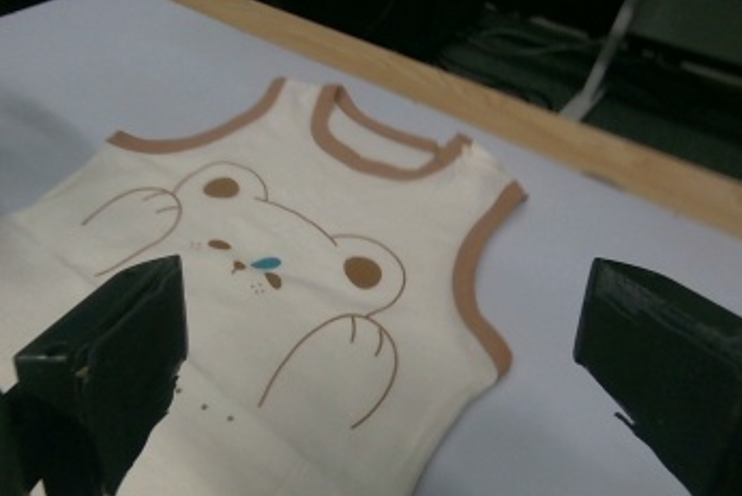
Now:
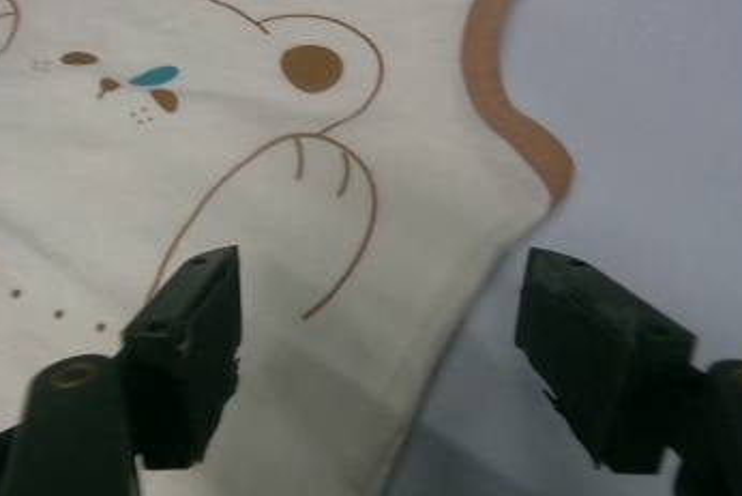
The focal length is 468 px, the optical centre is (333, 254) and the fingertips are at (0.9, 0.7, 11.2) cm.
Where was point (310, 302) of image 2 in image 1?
[356, 418]
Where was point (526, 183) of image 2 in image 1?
[484, 363]
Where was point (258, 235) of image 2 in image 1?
[327, 373]
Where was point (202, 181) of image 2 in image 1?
[294, 335]
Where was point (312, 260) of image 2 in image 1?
[358, 393]
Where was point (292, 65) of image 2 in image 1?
[351, 269]
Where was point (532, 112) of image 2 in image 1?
[491, 319]
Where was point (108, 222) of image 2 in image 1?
[236, 353]
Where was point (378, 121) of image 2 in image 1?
[401, 312]
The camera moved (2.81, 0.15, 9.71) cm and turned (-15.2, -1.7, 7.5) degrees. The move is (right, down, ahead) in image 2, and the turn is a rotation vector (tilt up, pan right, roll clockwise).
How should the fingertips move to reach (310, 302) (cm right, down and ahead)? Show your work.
Match in image 1: (356, 418)
Lens distortion: small
With the camera's turn undone = (356, 418) rotated by (15.2, 1.7, -7.5) degrees = (381, 283)
Disparity in x = 381 - 310 = 71 px
Pixels from centre = 381 - 333 = 48 px
Depth = (focal length * move right - pixels from centre * move ahead) / disparity = (468 * 2.81 - 48 * 9.71) / 71 = (1315.08 - 466.08) / 71 = 849 / 71 = 12.0 cm
Right of the camera = (x - centre x) * depth / focal length = (310 - 333) * 12.0 / 468 = -0.6 cm
Down from the camera = (y - centre y) * depth / focal length = (302 - 254) * 12.0 / 468 = 1.2 cm
From the fingertips = (right, down, depth) - fingertips = (-0.6, 1.2, 12.0) - (0.9, 0.7, 11.2) = (-1.5, 0.5, 0.8) cm
Is that point where the fingertips would close? maybe
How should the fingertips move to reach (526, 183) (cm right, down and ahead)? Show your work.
Match in image 1: (484, 363)
Lens distortion: small
With the camera's turn undone = (484, 363) rotated by (15.2, 1.7, -7.5) degrees = (501, 217)
Disparity in y = 217 - 183 = 34 px
Pixels from centre = 217 - 254 = -37 px
Depth = (focal length * move down - pixels from centre * move ahead) / disparity = (468 * 0.15 - (-37) * 9.71) / 34 = (70.2 - (-359.27)) / 34 = 429.47 / 34 = 12.6 cm
Right of the camera = (x - centre x) * depth / focal length = (526 - 333) * 12.6 / 468 = 5.2 cm
Down from the camera = (y - centre y) * depth / focal length = (183 - 254) * 12.6 / 468 = -1.9 cm
From the fingertips = (right, down, depth) - fingertips = (5.2, -1.9, 12.6) - (0.9, 0.7, 11.2) = (4.3, -2.6, 1.4) cm
Is that point where the fingertips would close? no
